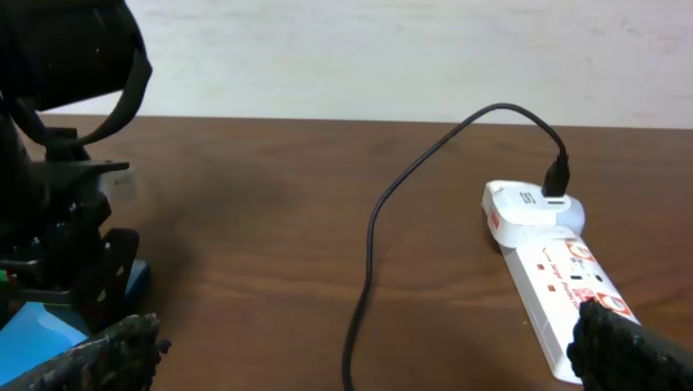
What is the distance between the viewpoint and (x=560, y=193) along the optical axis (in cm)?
32.7

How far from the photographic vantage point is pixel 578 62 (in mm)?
537

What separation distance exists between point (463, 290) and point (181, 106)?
1.571 feet

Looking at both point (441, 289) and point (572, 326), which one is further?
point (441, 289)

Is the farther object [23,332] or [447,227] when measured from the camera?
[447,227]

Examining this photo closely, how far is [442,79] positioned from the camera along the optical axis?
56.1 centimetres

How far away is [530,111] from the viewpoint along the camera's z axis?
575 millimetres

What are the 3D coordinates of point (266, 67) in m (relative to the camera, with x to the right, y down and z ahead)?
(-0.107, -0.172, 0.569)

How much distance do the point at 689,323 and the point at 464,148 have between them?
0.29 metres

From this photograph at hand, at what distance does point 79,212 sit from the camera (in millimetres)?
229

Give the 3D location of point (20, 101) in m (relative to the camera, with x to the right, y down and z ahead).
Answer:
(-0.145, -0.042, 0.187)

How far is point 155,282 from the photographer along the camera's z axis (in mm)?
335

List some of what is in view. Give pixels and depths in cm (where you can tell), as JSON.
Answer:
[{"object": "socket", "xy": [551, 285], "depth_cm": 29.4}, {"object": "cable", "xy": [370, 238]}]

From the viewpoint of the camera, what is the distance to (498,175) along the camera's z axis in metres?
0.47

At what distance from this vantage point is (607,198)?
1.412ft

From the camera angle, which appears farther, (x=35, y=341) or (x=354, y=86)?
(x=354, y=86)

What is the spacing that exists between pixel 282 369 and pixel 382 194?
0.22 meters

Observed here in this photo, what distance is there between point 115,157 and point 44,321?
271 mm
